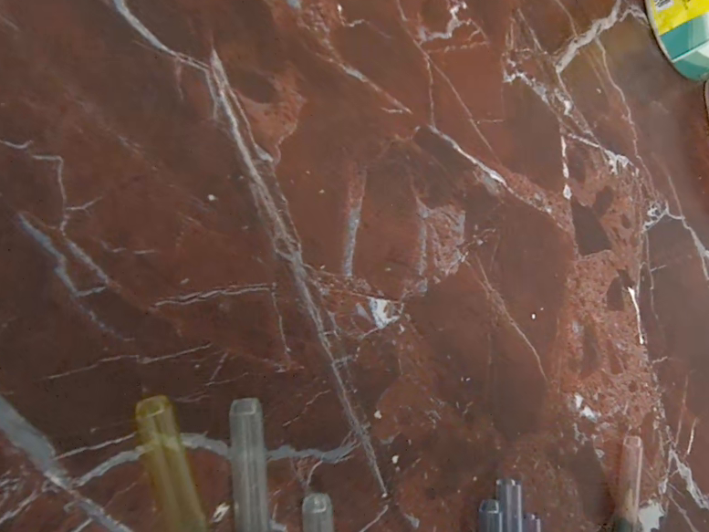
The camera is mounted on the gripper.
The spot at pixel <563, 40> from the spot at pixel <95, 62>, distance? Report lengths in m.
It's about 0.214m.
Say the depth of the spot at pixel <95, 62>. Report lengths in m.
I'd say 0.175m.
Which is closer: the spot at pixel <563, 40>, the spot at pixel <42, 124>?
The spot at pixel <42, 124>.
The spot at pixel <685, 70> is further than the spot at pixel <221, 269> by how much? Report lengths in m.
Roughly 0.166m.
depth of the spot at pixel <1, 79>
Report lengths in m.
Looks like 0.162m.
